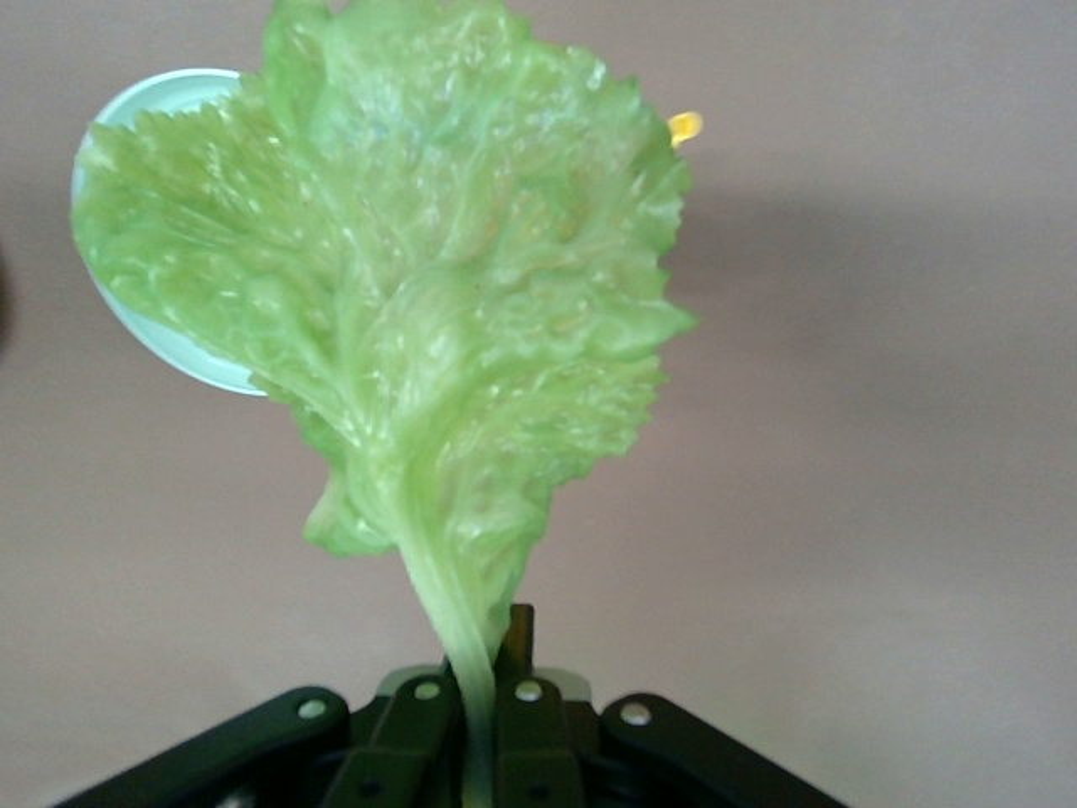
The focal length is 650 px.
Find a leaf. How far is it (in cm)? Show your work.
Location: (423, 303)
Opposite edges: (294, 413), (656, 115)
Apparent size = sqrt((656 - 294)**2 + (413 - 115)**2) = 469 px
Real size ~ 10.5 cm
Depth = focal length * real size / apparent size = 650 * 10.5 / 469 = 14.6 cm
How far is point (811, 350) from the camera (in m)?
0.44
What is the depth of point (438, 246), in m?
0.14
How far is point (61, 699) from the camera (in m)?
0.62
